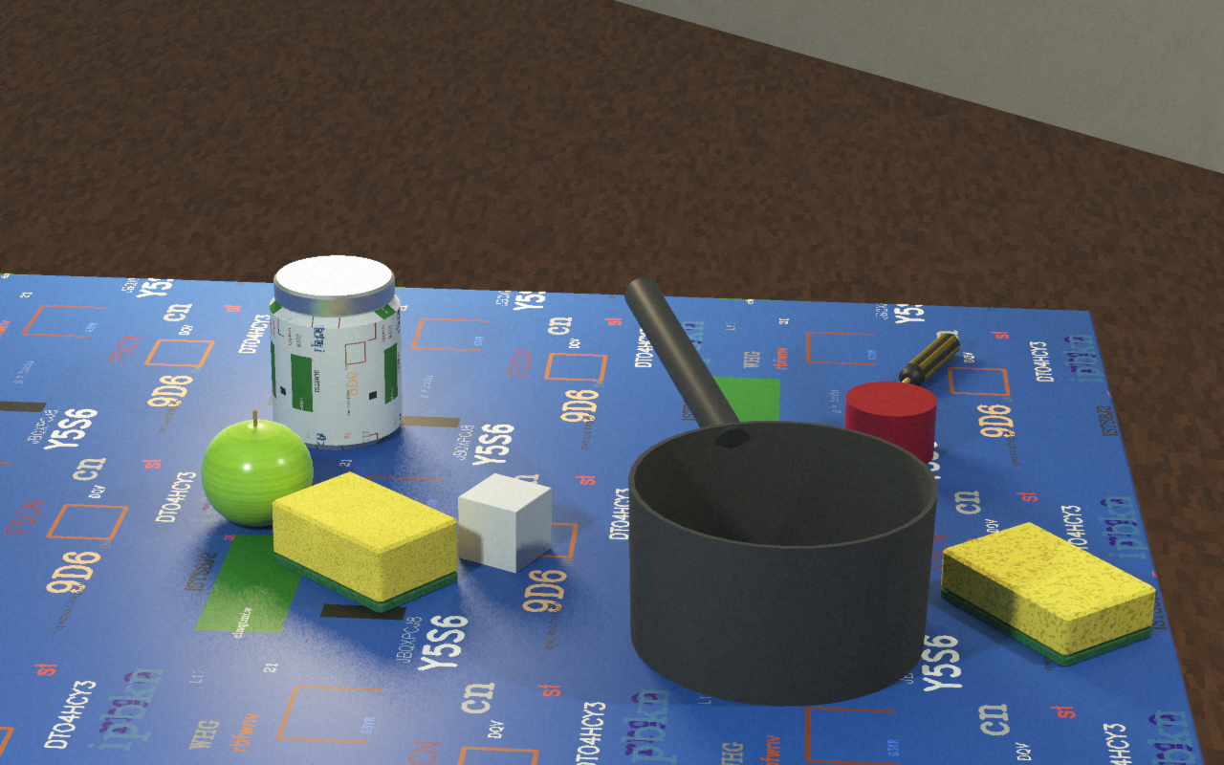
the jar at pixel (336, 352) vs the pot at pixel (773, 594) farther - The jar.
closer: the surface at (29, 651) or the surface at (887, 171) - The surface at (29, 651).
range the jar at pixel (336, 352) to the sponge at pixel (1047, 594) - 0.49 metres.
camera depth of the sponge at pixel (1047, 594) - 1.60 metres.
measured depth of the surface at (675, 352) - 1.72 metres.
farther from lens, the surface at (313, 357) or the surface at (884, 615) - The surface at (313, 357).
